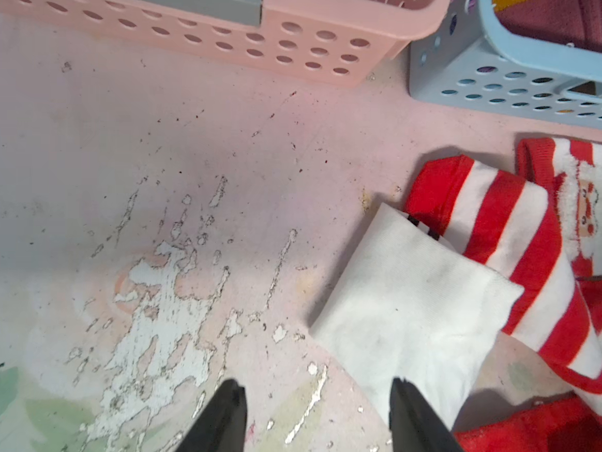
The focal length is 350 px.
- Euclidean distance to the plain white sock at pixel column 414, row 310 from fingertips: 3.7 in.
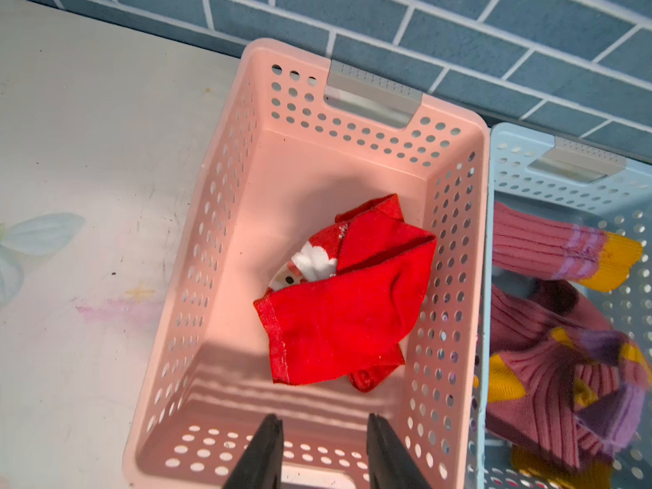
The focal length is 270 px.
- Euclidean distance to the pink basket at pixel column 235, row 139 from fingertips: 8.1 in.
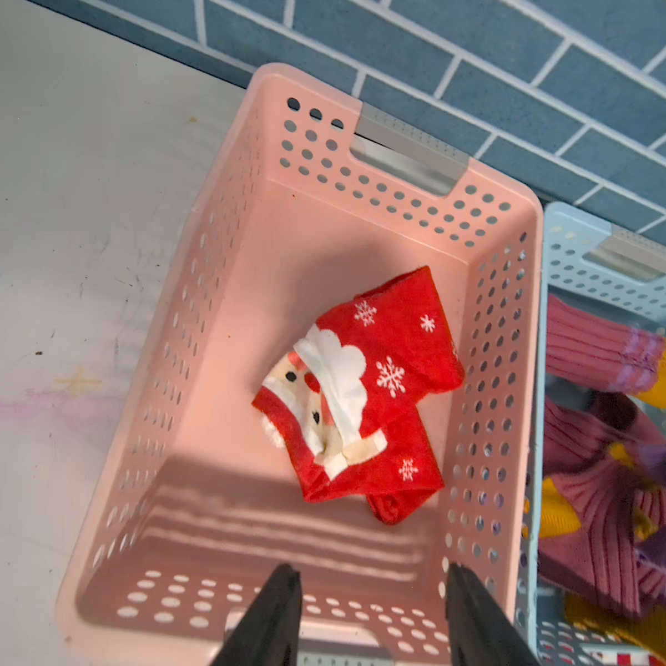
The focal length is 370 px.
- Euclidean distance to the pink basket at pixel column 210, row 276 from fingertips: 7.6 in.
